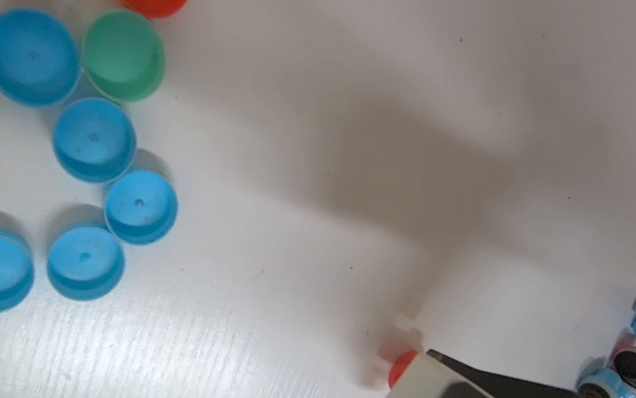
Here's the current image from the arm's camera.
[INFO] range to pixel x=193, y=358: 18.0 centimetres
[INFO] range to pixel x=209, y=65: 15.4 centimetres
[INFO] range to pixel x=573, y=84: 27.9 centimetres
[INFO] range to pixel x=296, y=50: 17.3 centimetres
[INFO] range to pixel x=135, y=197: 14.7 centimetres
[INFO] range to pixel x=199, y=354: 18.2 centimetres
